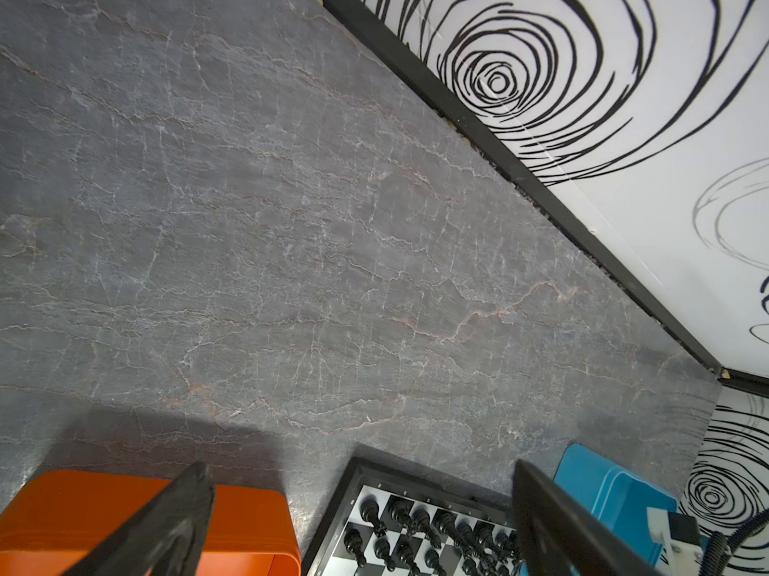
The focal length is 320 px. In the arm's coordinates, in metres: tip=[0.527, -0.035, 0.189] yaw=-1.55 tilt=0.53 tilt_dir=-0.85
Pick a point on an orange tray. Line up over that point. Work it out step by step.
Orange tray: at (69, 508)
Going straight down, the gripper lands at: (264, 332)
Error right in the picture ≈ -0.121 m
Error up in the picture ≈ -0.081 m
Picture right, in the arm's axes = (cos(yaw), sin(yaw)) = (cos(-1.55), sin(-1.55)) = (0.021, -1.000)
Picture up, in the arm's axes = (-sin(yaw), cos(yaw)) = (1.000, 0.021)
Move = error right · picture right + error up · picture up = -0.121 · (0.021, -1.000) + (-0.081) · (1.000, 0.021) = (-0.084, 0.119) m
Goal = tip + move = (0.527, -0.035) + (-0.084, 0.119) = (0.443, 0.084) m
Length of the move = √((-0.084)² + 0.119²) = 0.146 m
Lined up to begin with (within 0.02 m)? 0.146 ≥ 0.02, so no
